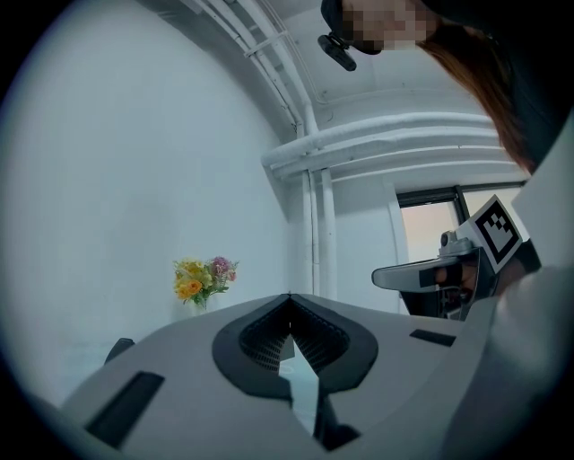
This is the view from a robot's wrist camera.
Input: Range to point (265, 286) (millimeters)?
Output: 1016 millimeters
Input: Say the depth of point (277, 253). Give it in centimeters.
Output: 124.1 centimeters
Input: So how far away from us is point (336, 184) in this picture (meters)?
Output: 1.362 meters
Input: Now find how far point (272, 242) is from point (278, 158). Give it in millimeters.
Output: 746 millimeters
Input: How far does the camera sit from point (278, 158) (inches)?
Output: 43.9 inches
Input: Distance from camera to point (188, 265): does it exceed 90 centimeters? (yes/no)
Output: no
